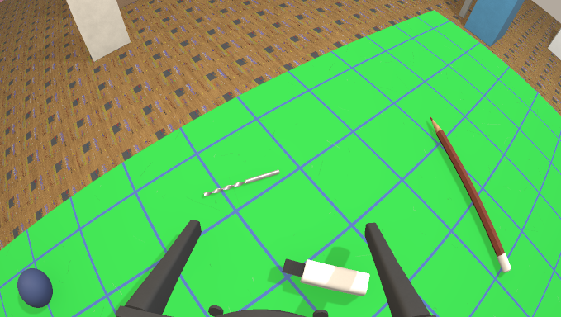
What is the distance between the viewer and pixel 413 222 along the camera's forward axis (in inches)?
7.22

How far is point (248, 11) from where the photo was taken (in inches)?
61.05

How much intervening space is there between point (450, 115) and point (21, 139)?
1727 millimetres

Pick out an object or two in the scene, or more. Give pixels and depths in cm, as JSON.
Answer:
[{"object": "pencil", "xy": [473, 198], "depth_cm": 18.6}, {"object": "ball", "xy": [35, 287], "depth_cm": 12.8}, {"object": "plug", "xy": [329, 276], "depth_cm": 15.4}]

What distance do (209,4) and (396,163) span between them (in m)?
1.78

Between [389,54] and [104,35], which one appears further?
[104,35]

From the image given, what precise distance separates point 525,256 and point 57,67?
204.7cm

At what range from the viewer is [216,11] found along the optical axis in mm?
1557

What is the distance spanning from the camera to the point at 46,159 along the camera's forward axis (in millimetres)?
1017

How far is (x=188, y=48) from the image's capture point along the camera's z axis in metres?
1.37

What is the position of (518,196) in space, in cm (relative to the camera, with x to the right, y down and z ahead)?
(20.8, 3.7, 19.1)

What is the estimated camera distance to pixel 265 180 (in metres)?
0.20

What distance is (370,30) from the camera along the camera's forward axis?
149.8 centimetres

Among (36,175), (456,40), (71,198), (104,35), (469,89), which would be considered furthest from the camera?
(104,35)

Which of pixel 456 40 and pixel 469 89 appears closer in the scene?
pixel 469 89

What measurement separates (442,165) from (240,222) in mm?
162

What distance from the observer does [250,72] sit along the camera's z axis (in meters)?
1.28

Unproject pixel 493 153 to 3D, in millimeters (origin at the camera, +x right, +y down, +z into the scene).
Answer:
(196, -3, 214)
